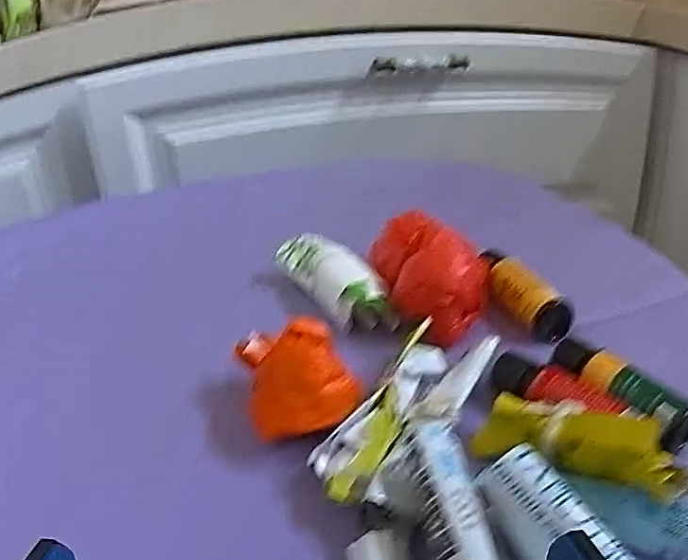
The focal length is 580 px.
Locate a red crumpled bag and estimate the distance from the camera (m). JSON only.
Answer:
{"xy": [431, 279], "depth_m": 0.256}

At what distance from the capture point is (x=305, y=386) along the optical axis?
7.84 inches

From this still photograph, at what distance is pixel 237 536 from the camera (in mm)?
176

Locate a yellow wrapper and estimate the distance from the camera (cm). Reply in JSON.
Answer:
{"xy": [577, 444], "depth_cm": 17.4}

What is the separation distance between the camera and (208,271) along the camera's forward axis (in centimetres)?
34.8

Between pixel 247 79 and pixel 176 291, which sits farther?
pixel 247 79

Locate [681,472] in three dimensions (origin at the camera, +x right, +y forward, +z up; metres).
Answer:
(0.110, 0.156, -0.056)

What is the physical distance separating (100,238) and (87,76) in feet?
1.000

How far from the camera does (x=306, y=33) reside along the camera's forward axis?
0.646m

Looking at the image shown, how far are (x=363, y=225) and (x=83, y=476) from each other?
0.250 metres

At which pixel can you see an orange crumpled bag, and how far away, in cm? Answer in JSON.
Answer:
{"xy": [298, 385], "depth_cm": 20.0}

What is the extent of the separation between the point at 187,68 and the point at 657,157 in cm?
69.2

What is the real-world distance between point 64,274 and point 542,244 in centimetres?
31.4

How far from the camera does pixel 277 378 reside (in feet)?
0.664

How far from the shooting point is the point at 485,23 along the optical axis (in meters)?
0.686

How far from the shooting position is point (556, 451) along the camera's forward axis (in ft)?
0.588

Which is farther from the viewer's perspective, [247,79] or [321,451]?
[247,79]

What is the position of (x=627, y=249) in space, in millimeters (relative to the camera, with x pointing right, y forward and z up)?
(186, 350, 26)

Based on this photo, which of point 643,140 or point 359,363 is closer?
point 359,363

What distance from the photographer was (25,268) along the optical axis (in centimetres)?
37.5
